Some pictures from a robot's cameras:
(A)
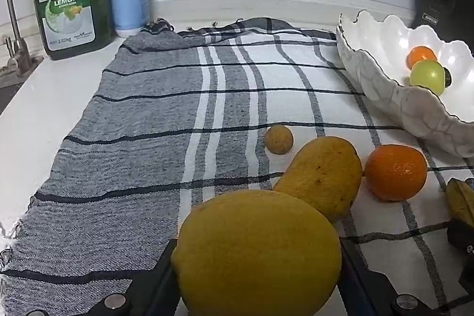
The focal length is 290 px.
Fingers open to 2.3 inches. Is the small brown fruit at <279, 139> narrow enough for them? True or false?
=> True.
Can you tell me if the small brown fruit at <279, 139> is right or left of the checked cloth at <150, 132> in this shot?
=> Right.
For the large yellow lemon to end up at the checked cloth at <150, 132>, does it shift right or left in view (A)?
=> Left.
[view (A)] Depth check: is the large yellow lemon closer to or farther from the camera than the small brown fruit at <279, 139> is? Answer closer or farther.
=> Closer.
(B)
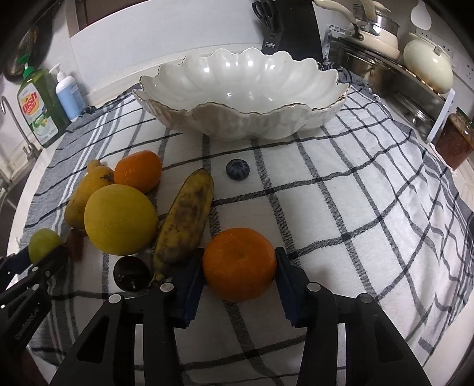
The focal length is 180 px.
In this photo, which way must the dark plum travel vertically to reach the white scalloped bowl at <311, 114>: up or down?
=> Up.
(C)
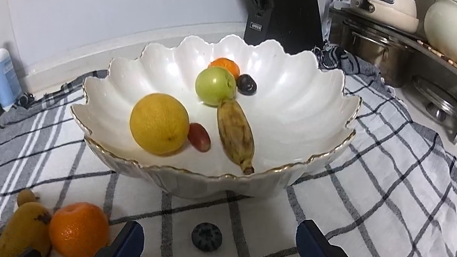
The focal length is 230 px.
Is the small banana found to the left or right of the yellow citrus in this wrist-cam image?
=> Right.
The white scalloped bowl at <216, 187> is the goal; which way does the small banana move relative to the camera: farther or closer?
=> Closer.
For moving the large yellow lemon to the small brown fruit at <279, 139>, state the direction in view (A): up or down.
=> Up.
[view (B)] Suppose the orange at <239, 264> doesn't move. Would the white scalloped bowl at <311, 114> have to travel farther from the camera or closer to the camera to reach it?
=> Closer.
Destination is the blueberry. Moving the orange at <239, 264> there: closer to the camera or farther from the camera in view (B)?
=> Farther.
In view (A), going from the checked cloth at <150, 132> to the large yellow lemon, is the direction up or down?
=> Down.
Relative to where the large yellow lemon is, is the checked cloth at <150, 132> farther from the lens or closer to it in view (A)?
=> Farther.
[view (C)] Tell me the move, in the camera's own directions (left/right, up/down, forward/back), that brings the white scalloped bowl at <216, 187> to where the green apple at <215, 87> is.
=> Left 0.1 inches, up 3.9 inches and forward 4.5 inches.
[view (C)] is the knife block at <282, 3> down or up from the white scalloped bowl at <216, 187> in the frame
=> Up.
